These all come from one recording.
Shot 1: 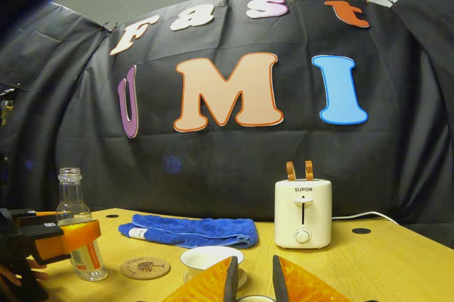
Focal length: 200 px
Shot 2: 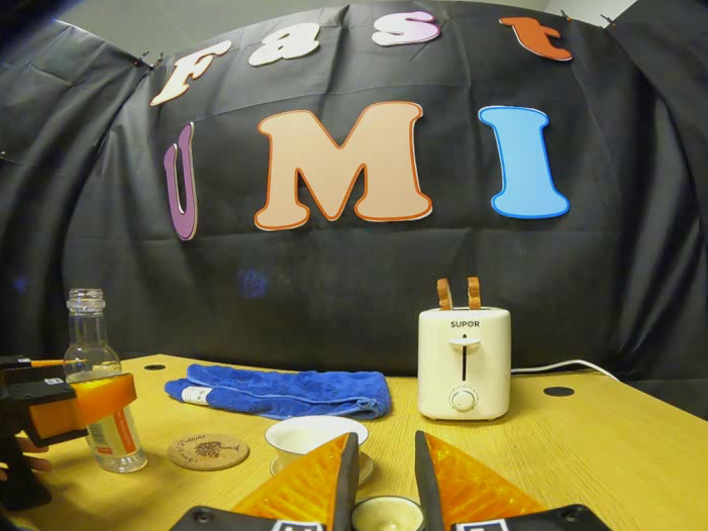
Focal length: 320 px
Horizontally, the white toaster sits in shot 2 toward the right.
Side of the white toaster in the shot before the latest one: right.
